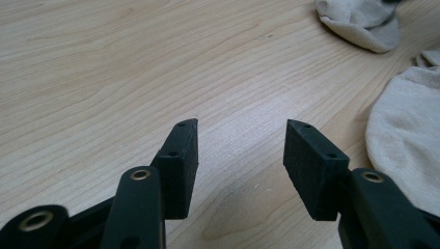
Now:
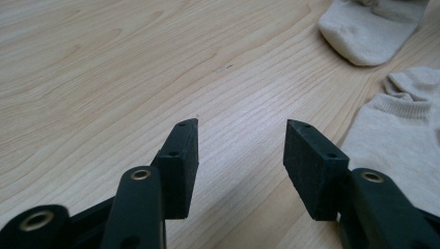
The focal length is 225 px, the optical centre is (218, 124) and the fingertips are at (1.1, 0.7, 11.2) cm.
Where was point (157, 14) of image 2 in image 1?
out of view
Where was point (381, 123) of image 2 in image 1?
[412, 92]
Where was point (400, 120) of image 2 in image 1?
[430, 90]
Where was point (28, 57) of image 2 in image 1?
[89, 15]
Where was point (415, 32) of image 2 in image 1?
out of view
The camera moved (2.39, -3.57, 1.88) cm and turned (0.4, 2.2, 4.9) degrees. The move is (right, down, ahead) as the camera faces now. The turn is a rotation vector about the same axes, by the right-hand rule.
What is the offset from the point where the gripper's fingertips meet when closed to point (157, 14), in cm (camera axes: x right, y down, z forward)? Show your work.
Match in image 1: out of view, so can't triangulate
Depth ≈ 24.0 cm
Right of the camera = (x − centre x) × depth ÷ focal length = (157 − 218) × 24.0 ÷ 225 = -6.5 cm
Down from the camera = (y − centre y) × depth ÷ focal length = (14 − 124) × 24.0 ÷ 225 = -11.7 cm
From the fingertips = (right, down, depth) − fingertips = (-6.5, -11.7, 24.0) − (1.1, 0.7, 11.2) = (-7.6, -12.4, 12.8) cm
Is that point where the fingertips would close? no
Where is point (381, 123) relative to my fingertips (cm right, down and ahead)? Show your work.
Match in image 1: (412, 92)
Lens distortion: small
With the camera's turn undone = (412, 92) rotated by (-0.4, -2.2, -4.9) degrees = (394, 79)
Disparity in y = 79 − 123 = -44 px
Pixels from centre = 79 − 124 = -45 px
Depth = (focal length × move down − pixels from centre × move ahead) ÷ disparity = (225 × (-3.57) − (-45) × 1.88) ÷ (-44) = (-803.25 − (-84.6)) ÷ (-44) = -718.65 ÷ (-44) = 16.3 cm
Right of the camera = (x − centre x) × depth ÷ focal length = (381 − 218) × 16.3 ÷ 225 = 11.8 cm
Down from the camera = (y − centre y) × depth ÷ focal length = (123 − 124) × 16.3 ÷ 225 = -0.1 cm
From the fingertips = (right, down, depth) − fingertips = (11.8, -0.1, 16.3) − (1.1, 0.7, 11.2) = (10.7, -0.8, 5.1) cm
Is that point where the fingertips would close? no
